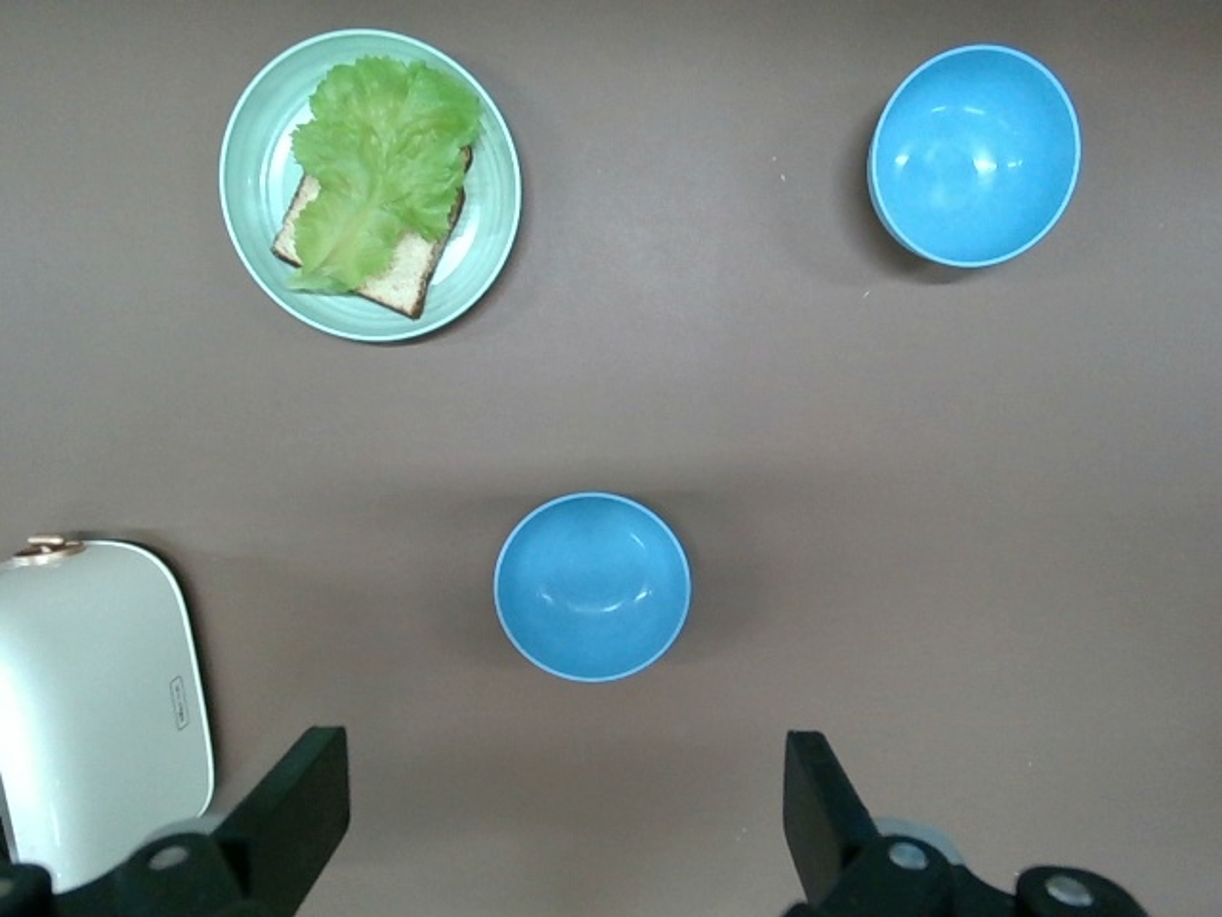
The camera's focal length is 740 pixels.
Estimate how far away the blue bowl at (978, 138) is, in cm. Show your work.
Actual size ≈ 13.6 cm
Edges: (974, 46), (974, 266)
Size in the image = 266 - 46 = 220 px
Distance = focal length × actual size / size in the image = 740 × 13.6 / 220 = 45.7 cm
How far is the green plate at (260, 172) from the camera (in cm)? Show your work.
Actual size ≈ 20.1 cm
Edges: (220, 185), (520, 185)
Size in the image = 520 - 220 = 300 px
Distance = focal length × actual size / size in the image = 740 × 20.1 / 300 = 49.6 cm
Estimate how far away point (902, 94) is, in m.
0.474
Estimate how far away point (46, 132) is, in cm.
50.4
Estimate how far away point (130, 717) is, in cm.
47.5
